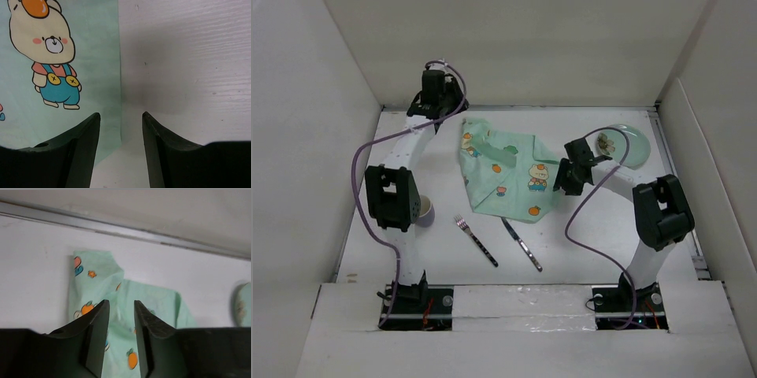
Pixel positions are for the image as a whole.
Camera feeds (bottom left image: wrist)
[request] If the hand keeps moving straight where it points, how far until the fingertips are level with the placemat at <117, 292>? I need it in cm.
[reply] 13.2 centimeters
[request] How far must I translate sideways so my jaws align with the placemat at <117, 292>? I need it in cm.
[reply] left by 1.4 centimeters
